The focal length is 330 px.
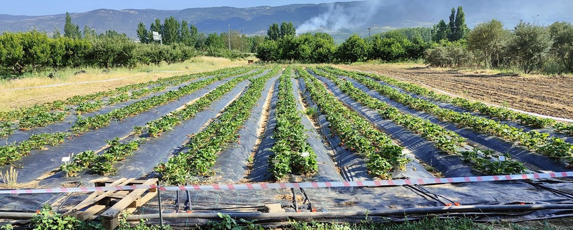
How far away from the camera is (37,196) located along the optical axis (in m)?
5.15

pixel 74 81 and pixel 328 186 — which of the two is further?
pixel 74 81

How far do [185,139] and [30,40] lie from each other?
2494 cm

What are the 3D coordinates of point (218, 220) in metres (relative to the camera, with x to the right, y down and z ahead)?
(-0.92, 1.41, 4.39)

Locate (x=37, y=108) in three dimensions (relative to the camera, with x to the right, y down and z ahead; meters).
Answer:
(-9.39, -0.26, 12.31)

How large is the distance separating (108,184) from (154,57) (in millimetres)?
41077

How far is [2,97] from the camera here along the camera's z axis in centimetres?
1555

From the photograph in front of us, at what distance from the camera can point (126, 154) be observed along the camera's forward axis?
7.64m

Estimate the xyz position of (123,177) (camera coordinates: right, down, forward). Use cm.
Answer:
(-335, 128, 671)

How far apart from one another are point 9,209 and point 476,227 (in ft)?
21.2

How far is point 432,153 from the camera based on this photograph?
8.07m

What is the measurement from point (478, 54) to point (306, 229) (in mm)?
41665

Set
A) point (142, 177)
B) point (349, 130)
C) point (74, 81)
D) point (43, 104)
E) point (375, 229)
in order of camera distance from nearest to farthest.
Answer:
point (375, 229) < point (142, 177) < point (349, 130) < point (43, 104) < point (74, 81)

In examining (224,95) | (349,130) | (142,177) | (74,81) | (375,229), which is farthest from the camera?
(74,81)

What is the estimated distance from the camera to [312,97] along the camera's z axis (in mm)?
17172

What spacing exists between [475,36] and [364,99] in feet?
85.7

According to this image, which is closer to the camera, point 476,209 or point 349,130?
point 476,209

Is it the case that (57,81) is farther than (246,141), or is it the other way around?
(57,81)

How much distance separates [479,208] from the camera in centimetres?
458

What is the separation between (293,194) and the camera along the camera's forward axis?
517 centimetres

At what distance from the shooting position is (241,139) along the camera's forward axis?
377 inches

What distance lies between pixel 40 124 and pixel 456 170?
38.1 ft

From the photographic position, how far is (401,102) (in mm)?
15109
